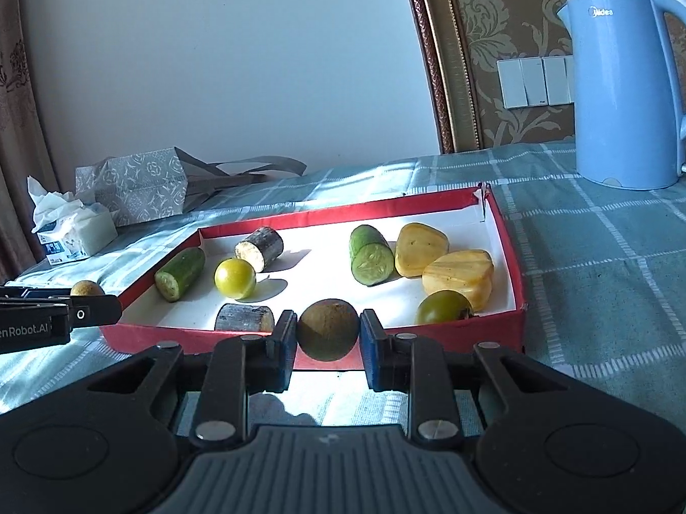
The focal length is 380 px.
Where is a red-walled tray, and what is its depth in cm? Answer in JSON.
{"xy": [318, 232], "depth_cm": 38.2}
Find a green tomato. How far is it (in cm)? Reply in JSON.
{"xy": [236, 281], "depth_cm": 30.2}
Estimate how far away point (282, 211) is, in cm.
51.8
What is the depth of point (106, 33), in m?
0.846
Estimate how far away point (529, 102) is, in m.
0.591
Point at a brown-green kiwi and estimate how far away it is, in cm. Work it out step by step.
Position in the image: (329, 324)
Edge pixels: (324, 361), (330, 298)
Span in the image = sqrt((330 - 324)**2 + (361 - 298)**2) = 63 px
Real span ~ 2.2 cm
Distance = focal length * real span / span in the image = 380 * 2.2 / 63 = 13.3 cm
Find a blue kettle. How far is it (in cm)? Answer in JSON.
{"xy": [633, 125], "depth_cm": 30.2}
